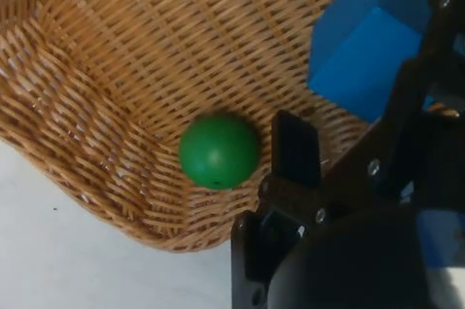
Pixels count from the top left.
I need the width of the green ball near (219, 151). 4.5 centimeters
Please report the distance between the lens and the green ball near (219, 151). 31.2 centimeters
